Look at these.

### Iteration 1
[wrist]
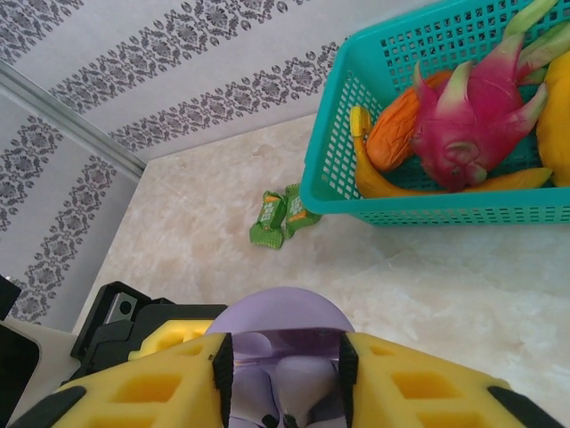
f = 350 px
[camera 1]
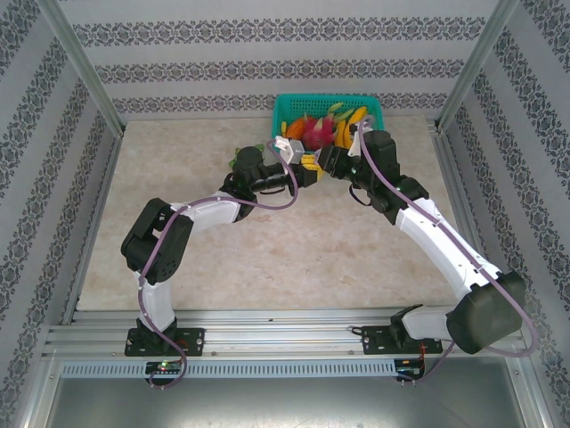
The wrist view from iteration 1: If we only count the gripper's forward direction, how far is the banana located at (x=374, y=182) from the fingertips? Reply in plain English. 30.2 centimeters from the fingertips.

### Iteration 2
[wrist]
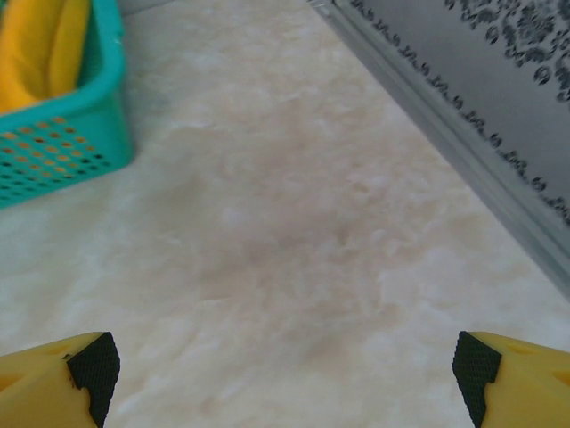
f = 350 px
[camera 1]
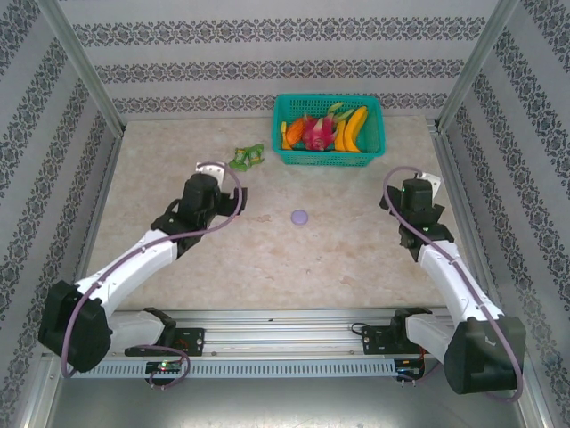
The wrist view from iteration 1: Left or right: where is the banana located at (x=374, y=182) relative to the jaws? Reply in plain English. I'd say right.
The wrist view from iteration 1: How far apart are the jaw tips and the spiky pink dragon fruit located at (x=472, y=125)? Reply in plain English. Close to 29.6 centimeters.
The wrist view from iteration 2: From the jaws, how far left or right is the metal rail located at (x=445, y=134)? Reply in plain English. It comes to 15.7 centimeters right.
